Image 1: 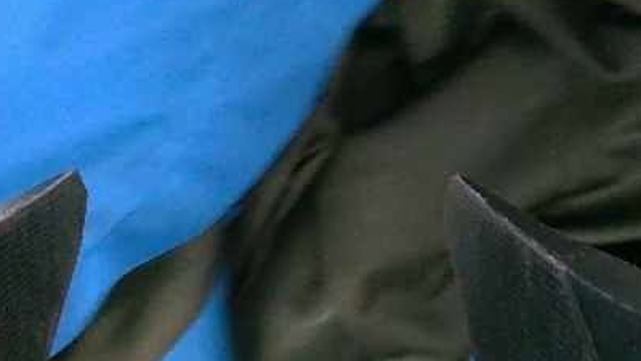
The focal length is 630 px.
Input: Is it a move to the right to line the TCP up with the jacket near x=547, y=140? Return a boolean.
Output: True
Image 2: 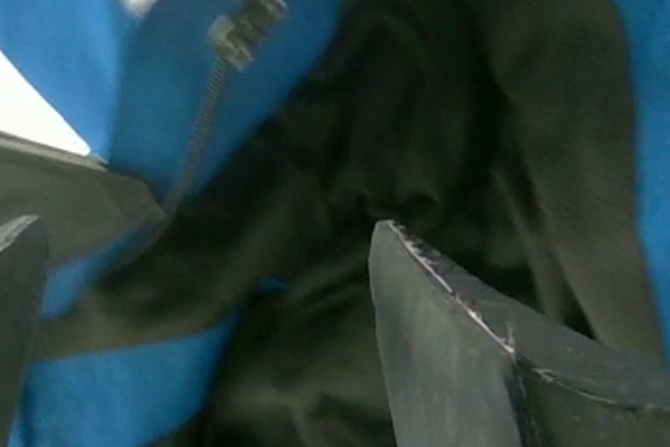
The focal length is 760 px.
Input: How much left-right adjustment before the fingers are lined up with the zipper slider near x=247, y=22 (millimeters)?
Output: Right: 8 mm
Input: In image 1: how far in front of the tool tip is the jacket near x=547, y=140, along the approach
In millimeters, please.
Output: 66 mm
